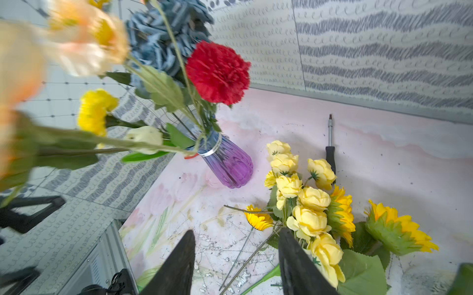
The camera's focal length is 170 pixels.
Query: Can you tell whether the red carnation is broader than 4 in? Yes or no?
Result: No
